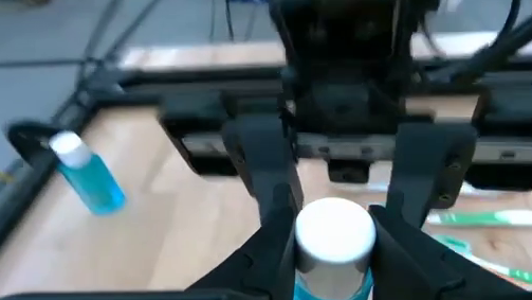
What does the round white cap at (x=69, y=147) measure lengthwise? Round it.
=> I make the round white cap at (x=69, y=147) about 0.04 m.
